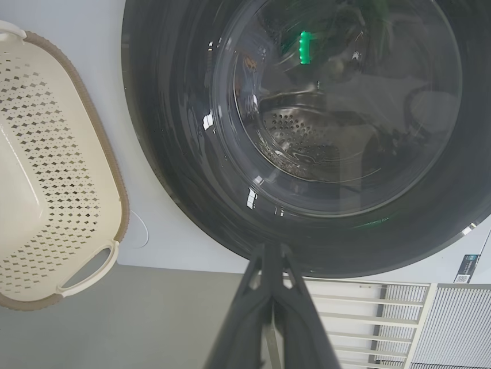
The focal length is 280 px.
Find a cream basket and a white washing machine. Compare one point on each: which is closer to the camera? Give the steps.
Cream basket: at (20, 210), depth ≈ 41.6 cm
White washing machine: at (368, 134), depth ≈ 36.2 cm
Depths: 36.2 < 41.6
Closer: white washing machine
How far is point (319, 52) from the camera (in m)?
0.328
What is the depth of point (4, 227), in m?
0.394
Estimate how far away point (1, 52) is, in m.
0.289
